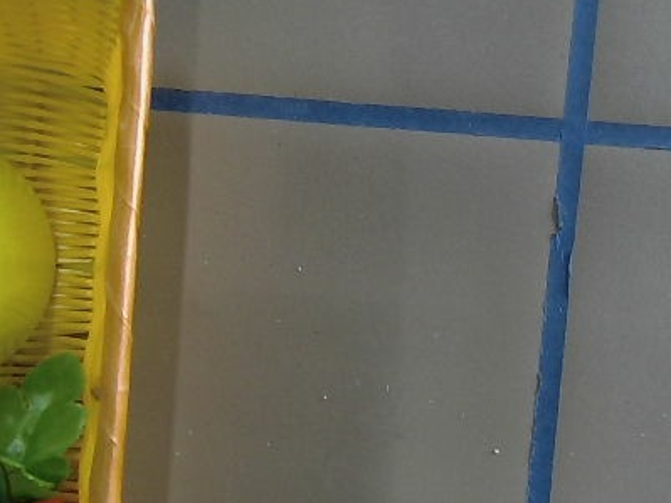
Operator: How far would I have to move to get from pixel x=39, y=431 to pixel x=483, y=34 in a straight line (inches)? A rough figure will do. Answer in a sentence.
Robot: It's about 10 in.
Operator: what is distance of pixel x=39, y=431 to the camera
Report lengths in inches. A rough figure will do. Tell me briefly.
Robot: Roughly 13 in.
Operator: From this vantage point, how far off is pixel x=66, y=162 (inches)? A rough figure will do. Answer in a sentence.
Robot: The camera is 14 in from pixel x=66, y=162.
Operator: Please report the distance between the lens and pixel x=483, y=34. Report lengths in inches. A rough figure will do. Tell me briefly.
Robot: Estimated at 13 in.
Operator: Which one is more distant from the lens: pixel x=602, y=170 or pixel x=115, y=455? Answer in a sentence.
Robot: That's pixel x=602, y=170.
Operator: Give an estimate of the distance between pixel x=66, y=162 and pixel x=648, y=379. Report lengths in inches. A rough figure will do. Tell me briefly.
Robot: Straight line: 11 in.
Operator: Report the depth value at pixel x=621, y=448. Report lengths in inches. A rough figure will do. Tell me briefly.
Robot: Roughly 13 in from the viewpoint.
